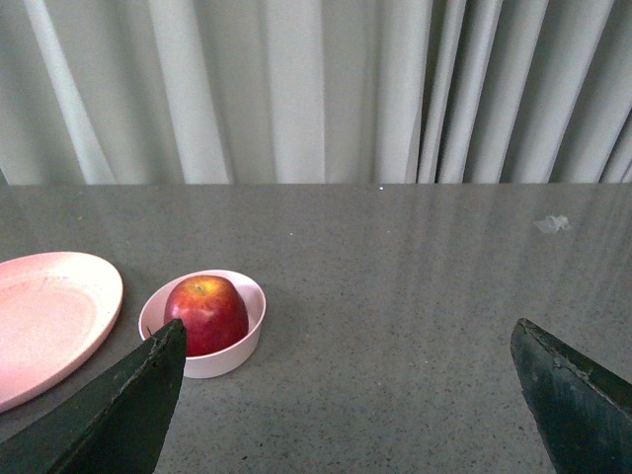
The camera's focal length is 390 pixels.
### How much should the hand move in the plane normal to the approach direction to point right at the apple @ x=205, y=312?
To center the apple @ x=205, y=312 on the tool axis, the gripper moves 10.6 centimetres to the left and 15.7 centimetres down.

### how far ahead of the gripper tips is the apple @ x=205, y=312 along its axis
Moving straight along its axis, the tool tip reaches the level of the apple @ x=205, y=312 after 19.2 centimetres.

